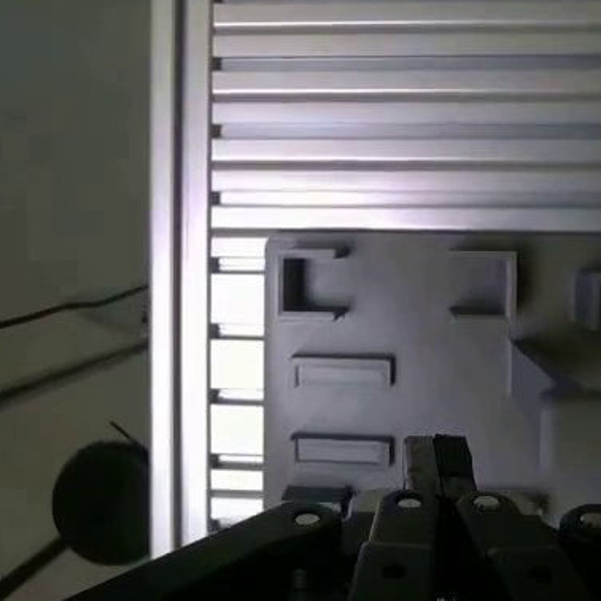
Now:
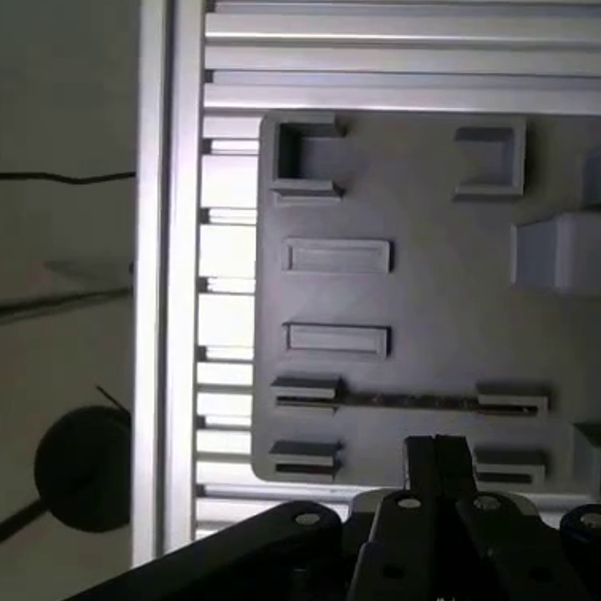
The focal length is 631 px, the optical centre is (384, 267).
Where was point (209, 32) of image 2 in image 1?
[215, 156]
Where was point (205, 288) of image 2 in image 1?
[217, 398]
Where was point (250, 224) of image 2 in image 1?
[258, 337]
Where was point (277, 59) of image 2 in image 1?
[280, 181]
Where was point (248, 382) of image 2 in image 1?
[259, 487]
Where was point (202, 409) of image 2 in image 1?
[216, 513]
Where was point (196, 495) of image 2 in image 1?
hidden
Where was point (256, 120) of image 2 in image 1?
[262, 240]
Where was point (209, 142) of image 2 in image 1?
[217, 260]
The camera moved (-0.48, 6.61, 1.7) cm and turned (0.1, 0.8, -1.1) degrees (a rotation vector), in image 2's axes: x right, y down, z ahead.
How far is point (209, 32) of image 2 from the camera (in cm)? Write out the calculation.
Same point in image 1: (215, 156)
Lens distortion: small
Corrected for the turn = (215, 156) rotated by (-0.1, -0.8, 1.1) degrees = (208, 153)
Parallax in y = 153 − 32 = 121 px
Pixels from centre = 153 − 267 = -114 px
Depth = (focal length × move down − pixels from centre × move ahead) ÷ parallax = (631 × 6.61 − (-114) × 1.7) ÷ 121 = (4170.91 − (-193.8)) ÷ 121 = 4364.71 ÷ 121 = 36.1 cm
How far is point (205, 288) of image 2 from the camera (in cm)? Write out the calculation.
Same point in image 1: (217, 398)
Lens distortion: small
Corrected for the turn = (217, 398) rotated by (-0.1, -0.8, 1.1) degrees = (205, 396)
Parallax in y = 396 − 288 = 108 px
Pixels from centre = 396 − 267 = 129 px
Depth = (focal length × move down − pixels from centre × move ahead) ÷ parallax = (631 × 6.61 − 129 × 1.7) ÷ 108 = (4170.91 − 219.3) ÷ 108 = 3951.61 ÷ 108 = 36.6 cm
